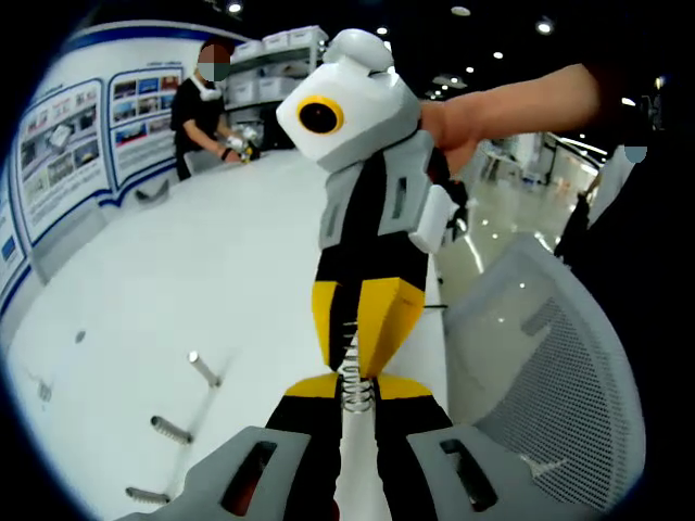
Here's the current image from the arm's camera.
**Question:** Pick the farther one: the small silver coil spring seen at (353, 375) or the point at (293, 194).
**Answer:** The point at (293, 194) is further.

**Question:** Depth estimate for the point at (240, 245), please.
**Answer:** The depth is 427 mm.

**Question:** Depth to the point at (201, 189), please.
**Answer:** The depth is 769 mm.

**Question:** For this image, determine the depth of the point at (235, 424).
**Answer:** 167 mm from the camera.

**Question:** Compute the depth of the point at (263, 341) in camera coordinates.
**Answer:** Approximately 256 mm.

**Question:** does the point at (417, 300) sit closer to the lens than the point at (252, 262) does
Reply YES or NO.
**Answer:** YES

